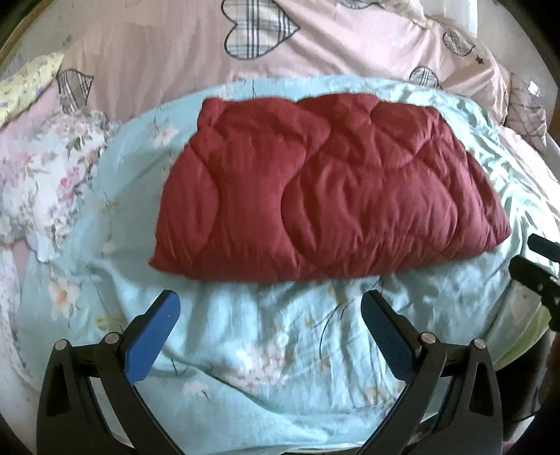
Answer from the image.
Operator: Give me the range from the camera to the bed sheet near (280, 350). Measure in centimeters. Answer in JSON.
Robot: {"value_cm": 20.8}
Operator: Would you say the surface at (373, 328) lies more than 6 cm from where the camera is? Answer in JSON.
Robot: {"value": true}
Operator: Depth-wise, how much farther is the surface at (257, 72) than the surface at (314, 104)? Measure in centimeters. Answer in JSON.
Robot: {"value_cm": 16.6}
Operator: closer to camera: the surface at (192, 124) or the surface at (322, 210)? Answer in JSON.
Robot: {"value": "surface at (322, 210)"}
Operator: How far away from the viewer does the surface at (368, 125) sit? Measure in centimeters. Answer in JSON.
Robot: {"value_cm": 24.3}
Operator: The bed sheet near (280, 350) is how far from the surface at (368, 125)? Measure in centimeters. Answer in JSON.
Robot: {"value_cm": 29.6}
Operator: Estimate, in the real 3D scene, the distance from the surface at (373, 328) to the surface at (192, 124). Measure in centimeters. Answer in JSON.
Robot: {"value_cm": 50.7}
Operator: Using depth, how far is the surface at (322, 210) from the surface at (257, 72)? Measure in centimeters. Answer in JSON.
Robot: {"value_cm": 48.2}
